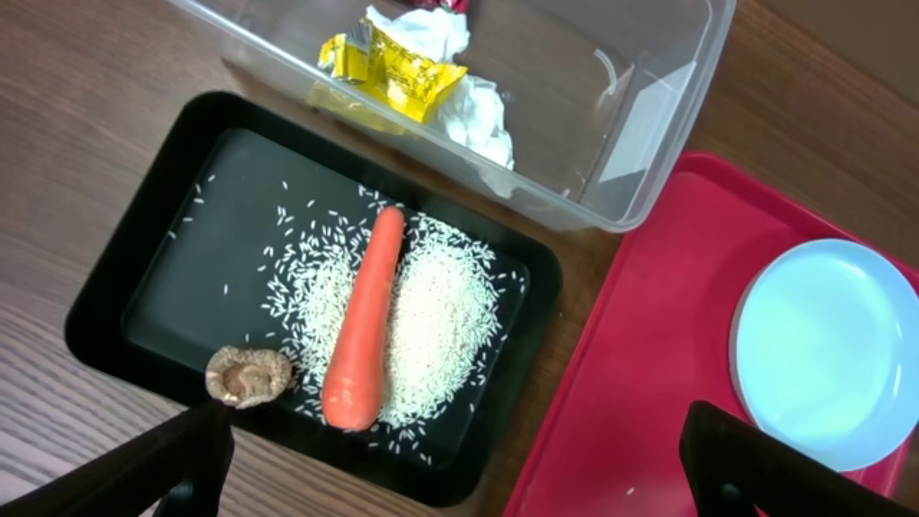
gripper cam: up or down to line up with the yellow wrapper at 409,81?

Up

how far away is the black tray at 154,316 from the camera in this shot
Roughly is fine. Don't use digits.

Three hundred thirteen millimetres

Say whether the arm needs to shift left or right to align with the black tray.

Left

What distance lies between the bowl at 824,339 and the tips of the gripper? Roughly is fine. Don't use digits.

Four hundred thirty-five millimetres

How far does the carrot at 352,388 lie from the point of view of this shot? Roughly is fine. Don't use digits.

Two hundred ninety-two millimetres

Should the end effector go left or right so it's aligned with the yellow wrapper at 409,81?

Left

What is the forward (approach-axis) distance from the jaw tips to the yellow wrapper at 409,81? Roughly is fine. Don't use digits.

Two hundred forty millimetres

